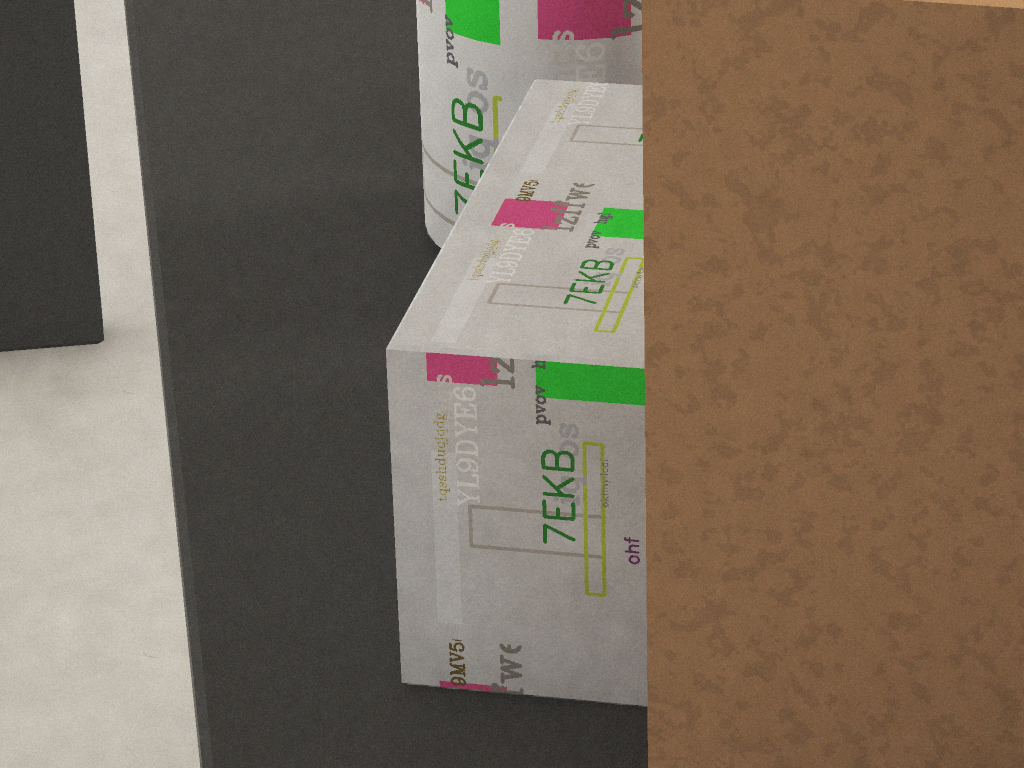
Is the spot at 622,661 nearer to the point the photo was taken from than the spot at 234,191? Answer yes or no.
yes

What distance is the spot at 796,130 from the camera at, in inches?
19.6 in

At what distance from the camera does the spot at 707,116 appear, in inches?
19.7 in

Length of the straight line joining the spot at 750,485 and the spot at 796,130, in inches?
2.4 in

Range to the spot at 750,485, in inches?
20.8 in

